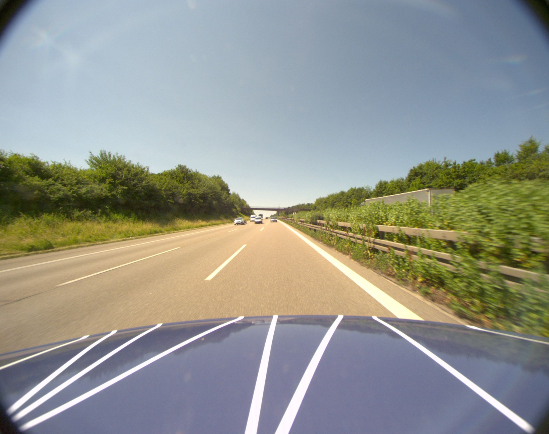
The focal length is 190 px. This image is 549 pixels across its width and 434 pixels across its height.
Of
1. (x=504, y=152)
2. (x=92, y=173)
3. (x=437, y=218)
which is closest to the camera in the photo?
(x=437, y=218)

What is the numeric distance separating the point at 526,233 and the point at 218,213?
69652 mm

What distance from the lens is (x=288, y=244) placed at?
11.4m

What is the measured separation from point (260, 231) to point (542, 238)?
20.6m

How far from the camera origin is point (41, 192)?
56.3 ft

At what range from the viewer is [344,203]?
76.7 m

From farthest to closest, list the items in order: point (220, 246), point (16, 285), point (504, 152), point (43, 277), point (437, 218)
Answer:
point (504, 152)
point (220, 246)
point (43, 277)
point (16, 285)
point (437, 218)

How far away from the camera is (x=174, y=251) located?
10.5 meters

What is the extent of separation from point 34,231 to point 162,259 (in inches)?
523

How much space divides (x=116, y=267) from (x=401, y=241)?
10.6 metres

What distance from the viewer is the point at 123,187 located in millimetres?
25163

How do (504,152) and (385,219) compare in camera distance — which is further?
(504,152)

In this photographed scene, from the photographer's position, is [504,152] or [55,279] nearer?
[55,279]

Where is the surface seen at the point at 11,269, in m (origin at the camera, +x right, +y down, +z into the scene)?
(-10.21, 1.96, 7.46)

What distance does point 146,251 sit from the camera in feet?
34.7

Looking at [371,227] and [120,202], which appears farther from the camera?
[120,202]

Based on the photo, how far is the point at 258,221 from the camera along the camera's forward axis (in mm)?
46048

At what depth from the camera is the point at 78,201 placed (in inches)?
784

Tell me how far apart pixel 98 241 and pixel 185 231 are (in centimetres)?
1031

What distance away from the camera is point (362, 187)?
68690 millimetres

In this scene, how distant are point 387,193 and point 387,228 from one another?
48.8 metres

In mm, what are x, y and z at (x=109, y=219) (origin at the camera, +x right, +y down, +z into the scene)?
(-18324, -26, 21315)

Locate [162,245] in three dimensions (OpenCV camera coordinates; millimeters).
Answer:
(-7853, 1791, 13377)
